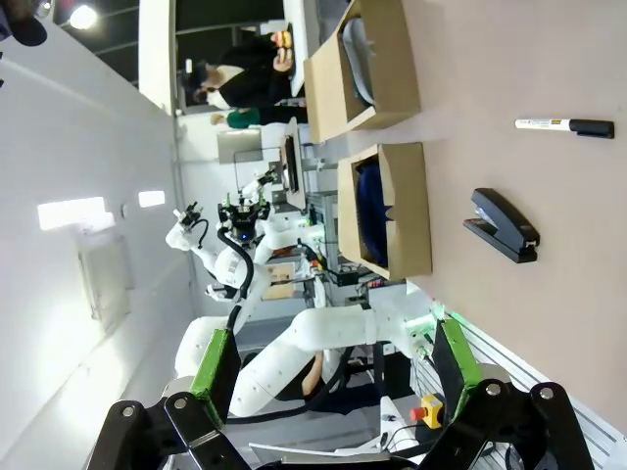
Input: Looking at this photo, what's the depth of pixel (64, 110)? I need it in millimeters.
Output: That's 2046 mm.
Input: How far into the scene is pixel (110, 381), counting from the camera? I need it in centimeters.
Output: Somewhere near 224.5 cm.
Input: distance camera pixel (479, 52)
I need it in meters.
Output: Roughly 0.383 m from the viewpoint.
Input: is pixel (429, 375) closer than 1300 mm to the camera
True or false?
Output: true
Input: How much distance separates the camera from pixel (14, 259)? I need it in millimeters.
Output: 1424 mm.
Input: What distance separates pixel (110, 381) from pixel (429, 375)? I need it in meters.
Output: approx 2.345 m
